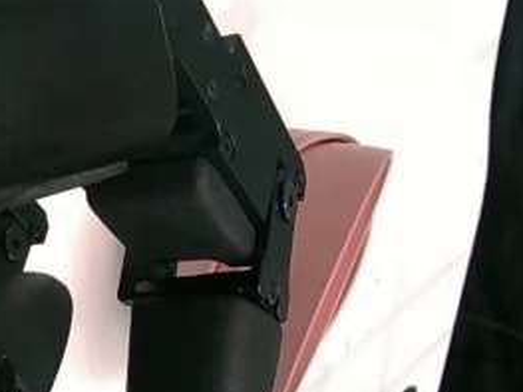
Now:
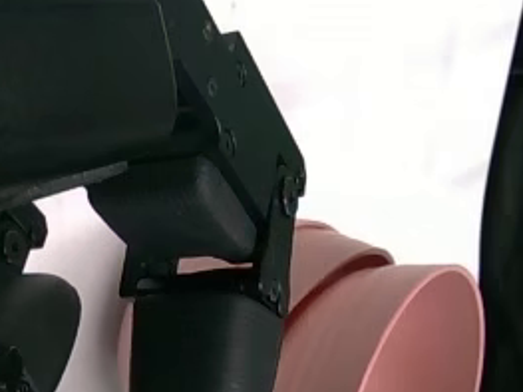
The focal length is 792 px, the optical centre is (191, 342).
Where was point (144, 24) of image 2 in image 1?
on the gripper
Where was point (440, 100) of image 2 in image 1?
out of view
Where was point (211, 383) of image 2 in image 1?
moved
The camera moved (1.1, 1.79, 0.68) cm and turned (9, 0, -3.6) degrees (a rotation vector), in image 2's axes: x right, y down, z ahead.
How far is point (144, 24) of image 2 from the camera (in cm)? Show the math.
Same point in image 1: it moves with the camera, so can't triangulate
Depth by eye ≈ 8.7 cm
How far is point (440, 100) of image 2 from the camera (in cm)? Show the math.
Same point in image 1: out of view, so can't triangulate
Depth by eye ≈ 47.1 cm
